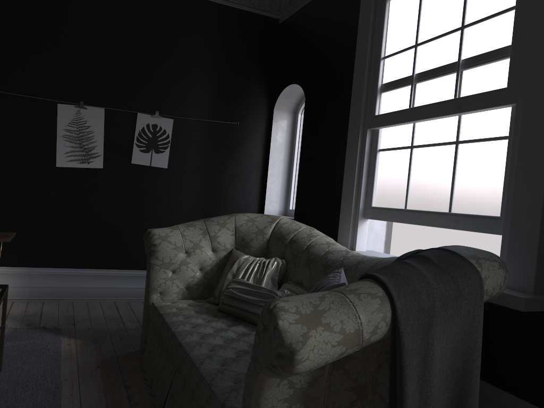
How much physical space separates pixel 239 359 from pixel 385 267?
102 cm

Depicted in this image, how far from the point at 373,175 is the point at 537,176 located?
149 centimetres

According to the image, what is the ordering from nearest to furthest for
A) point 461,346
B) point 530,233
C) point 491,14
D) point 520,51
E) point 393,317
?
point 393,317 → point 461,346 → point 530,233 → point 520,51 → point 491,14

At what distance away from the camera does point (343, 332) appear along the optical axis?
1.40m

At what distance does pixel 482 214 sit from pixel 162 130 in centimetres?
371

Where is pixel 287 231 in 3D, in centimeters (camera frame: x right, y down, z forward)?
(12, 14, 370)

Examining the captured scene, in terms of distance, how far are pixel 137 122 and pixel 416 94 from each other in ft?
10.4

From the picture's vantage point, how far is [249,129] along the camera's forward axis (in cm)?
582

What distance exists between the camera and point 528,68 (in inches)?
96.7

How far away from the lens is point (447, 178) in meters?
3.07

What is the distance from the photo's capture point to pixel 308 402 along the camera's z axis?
1.60m

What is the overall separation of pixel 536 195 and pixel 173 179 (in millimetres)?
3981

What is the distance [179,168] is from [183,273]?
212 centimetres

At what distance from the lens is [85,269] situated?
16.9 feet

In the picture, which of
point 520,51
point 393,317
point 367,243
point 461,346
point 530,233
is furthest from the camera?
point 367,243

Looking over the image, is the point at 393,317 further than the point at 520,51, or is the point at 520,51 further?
the point at 520,51

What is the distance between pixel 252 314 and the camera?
2991mm

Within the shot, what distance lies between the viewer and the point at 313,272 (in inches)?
127

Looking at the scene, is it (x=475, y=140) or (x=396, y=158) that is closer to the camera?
(x=475, y=140)

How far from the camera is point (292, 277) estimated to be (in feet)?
11.2

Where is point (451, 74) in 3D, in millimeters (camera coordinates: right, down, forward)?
(1153, -893, 3030)

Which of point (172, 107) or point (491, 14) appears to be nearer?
point (491, 14)

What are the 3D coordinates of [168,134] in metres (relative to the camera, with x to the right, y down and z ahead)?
(-1.19, -0.91, 5.40)
